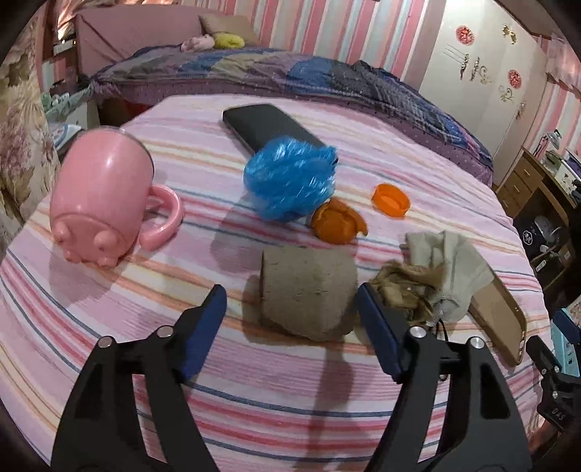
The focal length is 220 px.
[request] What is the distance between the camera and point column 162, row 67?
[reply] 26.5 inches
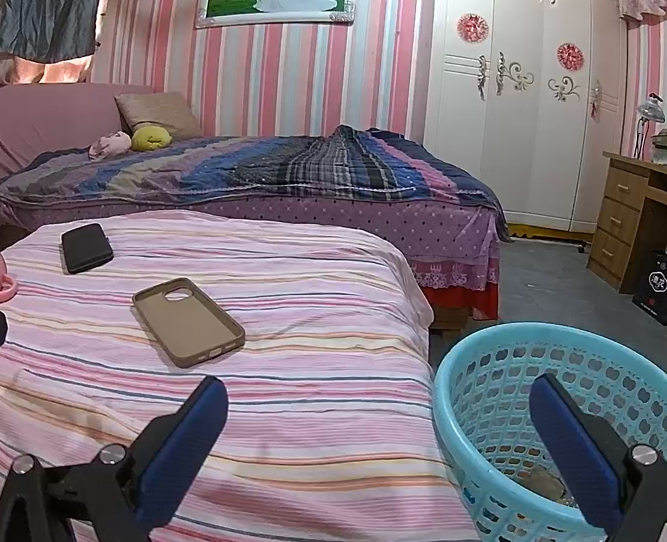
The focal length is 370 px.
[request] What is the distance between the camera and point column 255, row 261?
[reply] 18.7 inches
